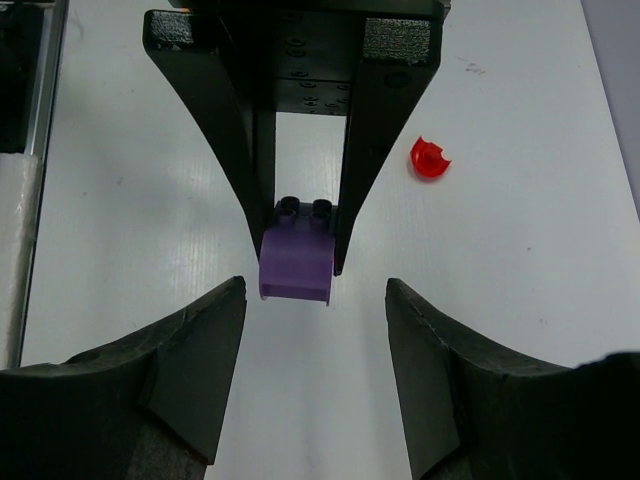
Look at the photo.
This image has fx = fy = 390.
Estimate the left/right move needed to align the gripper with the purple lego. Measure in cm. Number only. Count left as positive.
Answer: 0.9
How much approach distance remains between the fingertips and the purple lego in cm? Number only.
Answer: 2.3
